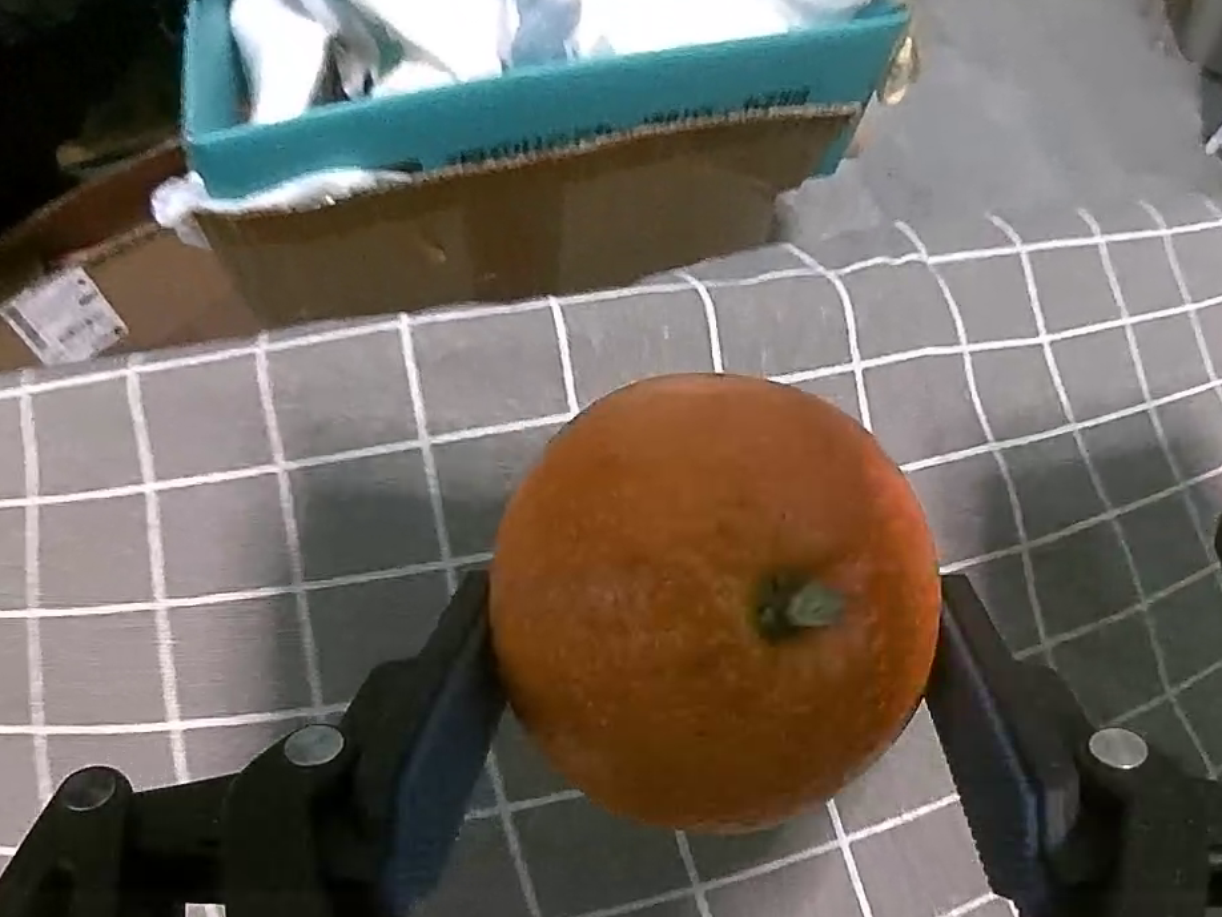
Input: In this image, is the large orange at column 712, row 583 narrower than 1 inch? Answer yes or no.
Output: No.
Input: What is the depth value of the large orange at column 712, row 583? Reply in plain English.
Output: Depth: 3.3 inches.
